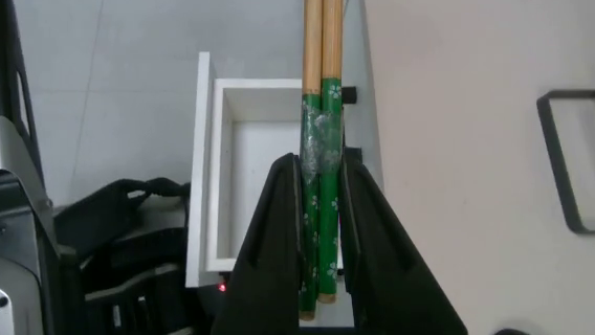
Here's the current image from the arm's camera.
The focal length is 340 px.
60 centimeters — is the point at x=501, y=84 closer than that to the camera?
Yes

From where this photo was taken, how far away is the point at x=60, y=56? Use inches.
The depth is 46.8 inches.

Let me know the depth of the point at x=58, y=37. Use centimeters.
About 120.7 centimeters.

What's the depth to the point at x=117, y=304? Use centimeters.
The depth is 71.5 centimeters.

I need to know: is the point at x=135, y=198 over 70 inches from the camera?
No

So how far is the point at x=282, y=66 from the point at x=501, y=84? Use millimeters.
Straight line: 915 millimeters.

